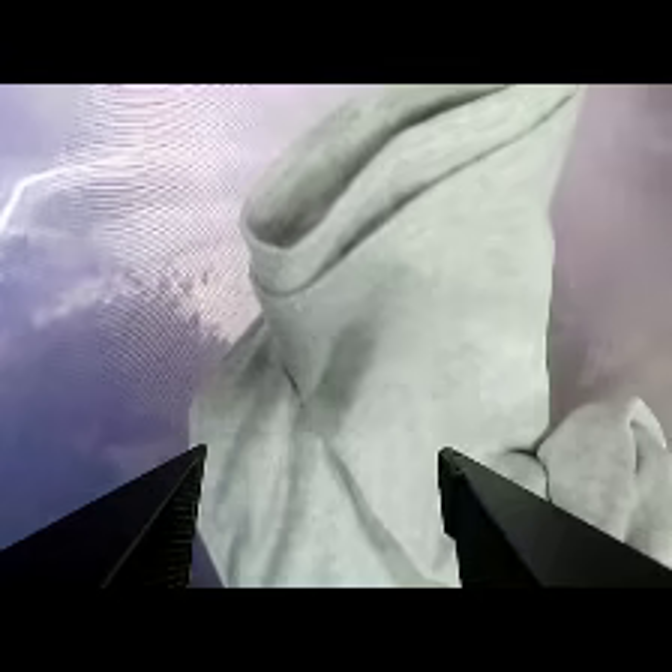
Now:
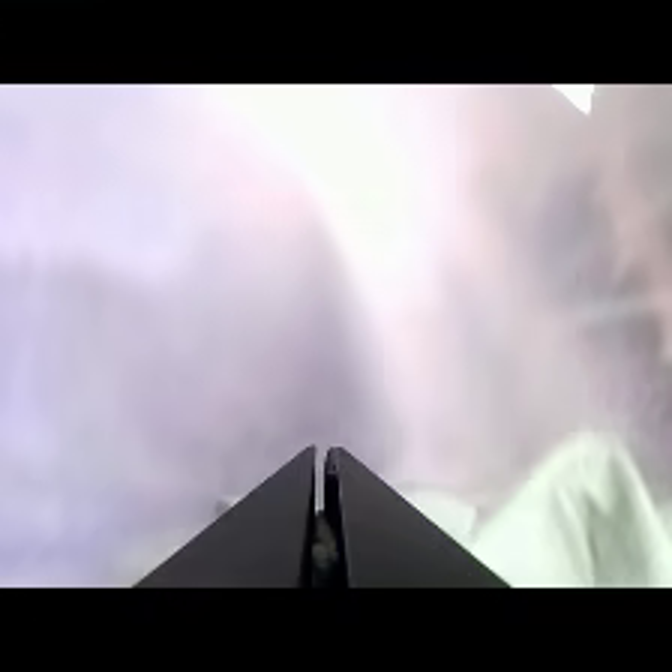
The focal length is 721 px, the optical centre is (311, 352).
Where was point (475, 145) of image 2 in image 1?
out of view
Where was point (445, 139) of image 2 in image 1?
out of view
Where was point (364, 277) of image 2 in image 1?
out of view
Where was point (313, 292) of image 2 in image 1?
out of view
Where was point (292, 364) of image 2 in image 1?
out of view
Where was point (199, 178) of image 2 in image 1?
out of view
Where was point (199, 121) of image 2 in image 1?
out of view
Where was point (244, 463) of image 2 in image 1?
out of view
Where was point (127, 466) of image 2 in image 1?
out of view
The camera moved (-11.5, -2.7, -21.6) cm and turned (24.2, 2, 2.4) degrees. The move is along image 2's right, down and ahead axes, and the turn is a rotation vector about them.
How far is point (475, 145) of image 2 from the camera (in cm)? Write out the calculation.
Match in image 1: out of view, so can't triangulate
Depth by eye ~ 46.8 cm
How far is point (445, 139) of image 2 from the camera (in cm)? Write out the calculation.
Match in image 1: out of view, so can't triangulate
Depth by eye ~ 45.2 cm
